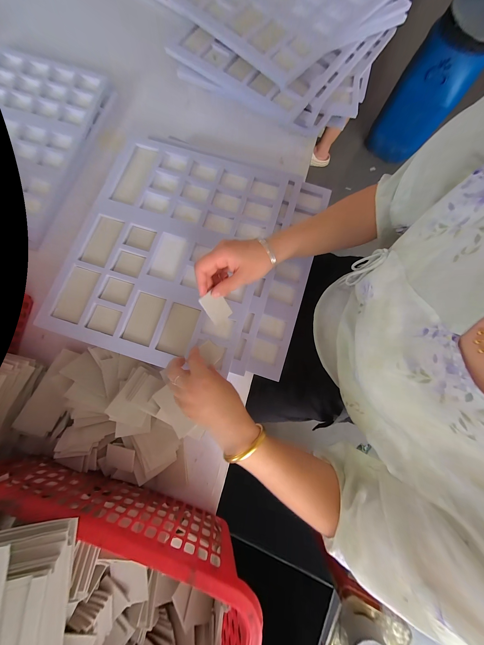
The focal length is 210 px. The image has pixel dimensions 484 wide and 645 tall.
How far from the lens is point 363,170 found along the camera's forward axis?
136.9 centimetres

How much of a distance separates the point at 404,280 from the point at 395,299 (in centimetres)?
2.1

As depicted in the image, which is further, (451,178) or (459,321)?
(451,178)

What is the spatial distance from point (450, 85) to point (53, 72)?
1603 mm

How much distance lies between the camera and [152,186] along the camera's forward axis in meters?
0.421

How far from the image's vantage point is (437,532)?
17.7cm

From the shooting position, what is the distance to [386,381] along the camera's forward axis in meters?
0.226

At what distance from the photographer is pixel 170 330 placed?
1.224ft

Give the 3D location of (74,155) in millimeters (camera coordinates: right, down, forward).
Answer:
(-387, -386, 483)

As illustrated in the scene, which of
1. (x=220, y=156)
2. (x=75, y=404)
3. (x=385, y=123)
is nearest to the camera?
(x=75, y=404)

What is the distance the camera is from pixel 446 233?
0.644 feet

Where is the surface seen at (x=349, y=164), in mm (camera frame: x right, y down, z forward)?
(729, -1069, 1410)

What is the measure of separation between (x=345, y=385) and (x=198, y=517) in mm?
325

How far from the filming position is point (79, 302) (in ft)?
1.228

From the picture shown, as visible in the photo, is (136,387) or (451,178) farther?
(136,387)

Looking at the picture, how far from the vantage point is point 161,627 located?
0.286 m

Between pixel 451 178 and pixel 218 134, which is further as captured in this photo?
pixel 218 134

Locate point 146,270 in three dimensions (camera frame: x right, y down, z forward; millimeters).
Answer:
(-177, -96, 387)

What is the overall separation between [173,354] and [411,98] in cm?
167.5

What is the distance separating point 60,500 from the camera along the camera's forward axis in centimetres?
28.3

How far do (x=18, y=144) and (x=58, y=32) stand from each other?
0.513 m

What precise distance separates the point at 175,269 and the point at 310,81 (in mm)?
508

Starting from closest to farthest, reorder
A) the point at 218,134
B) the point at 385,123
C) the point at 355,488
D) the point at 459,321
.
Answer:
the point at 459,321, the point at 355,488, the point at 218,134, the point at 385,123
